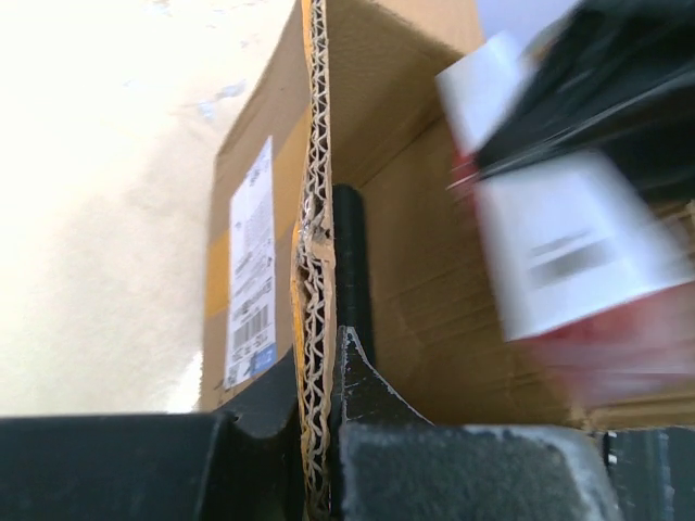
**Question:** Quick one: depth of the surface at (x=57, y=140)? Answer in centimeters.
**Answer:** about 35.2 centimeters

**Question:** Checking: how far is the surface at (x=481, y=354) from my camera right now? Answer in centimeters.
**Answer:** about 29.2 centimeters

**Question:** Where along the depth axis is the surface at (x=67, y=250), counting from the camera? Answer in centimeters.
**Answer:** about 32.1 centimeters

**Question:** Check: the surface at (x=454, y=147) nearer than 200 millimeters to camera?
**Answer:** no

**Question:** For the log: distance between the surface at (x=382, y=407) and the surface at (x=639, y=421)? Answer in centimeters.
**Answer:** about 19.9 centimeters

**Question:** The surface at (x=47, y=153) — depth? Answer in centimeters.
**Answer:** about 34.5 centimeters

